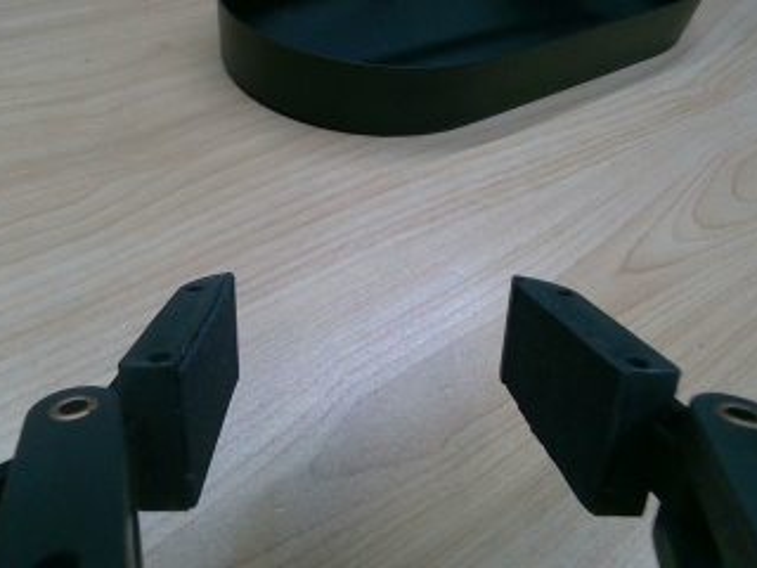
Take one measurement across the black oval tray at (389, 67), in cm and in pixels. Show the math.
True span ≈ 20.2 cm
Edge pixels: (225, 67), (620, 67)
Apparent span = 620 - 225 = 395 px
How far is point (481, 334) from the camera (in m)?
0.156
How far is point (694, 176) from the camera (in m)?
0.213
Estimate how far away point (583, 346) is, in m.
0.076
